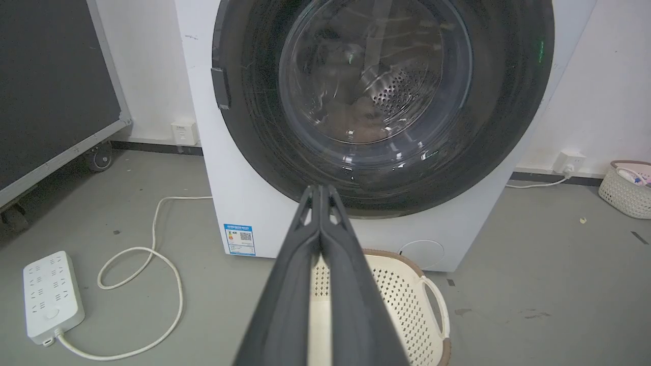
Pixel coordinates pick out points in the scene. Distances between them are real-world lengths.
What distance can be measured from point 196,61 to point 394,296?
2.030ft

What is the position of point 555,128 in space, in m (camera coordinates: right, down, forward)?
(0.952, -0.201, 0.983)

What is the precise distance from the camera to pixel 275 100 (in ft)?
1.403

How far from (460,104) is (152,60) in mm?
1085

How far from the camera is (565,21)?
337mm

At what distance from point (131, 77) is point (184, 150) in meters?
0.355

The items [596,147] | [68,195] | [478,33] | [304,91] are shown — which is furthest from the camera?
[596,147]

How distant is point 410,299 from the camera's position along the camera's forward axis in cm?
52.5

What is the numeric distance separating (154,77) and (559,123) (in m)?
1.649

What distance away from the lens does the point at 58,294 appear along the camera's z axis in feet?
1.764

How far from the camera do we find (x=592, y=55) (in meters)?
0.823

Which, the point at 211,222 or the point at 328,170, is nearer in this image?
the point at 328,170

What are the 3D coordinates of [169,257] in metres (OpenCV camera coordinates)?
(-0.428, 0.224, 0.675)

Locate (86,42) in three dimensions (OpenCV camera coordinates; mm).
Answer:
(-826, -467, 808)

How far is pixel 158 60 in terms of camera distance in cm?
93.1

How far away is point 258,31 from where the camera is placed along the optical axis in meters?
0.359

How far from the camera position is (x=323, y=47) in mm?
403

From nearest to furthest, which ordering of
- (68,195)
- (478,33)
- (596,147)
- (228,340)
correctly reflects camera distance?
(478,33) < (228,340) < (68,195) < (596,147)

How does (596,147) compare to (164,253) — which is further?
(596,147)

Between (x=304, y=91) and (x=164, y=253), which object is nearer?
(x=304, y=91)

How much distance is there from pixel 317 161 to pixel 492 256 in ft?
2.148

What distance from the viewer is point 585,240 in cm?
81.7

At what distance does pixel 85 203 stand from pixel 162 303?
0.581 m
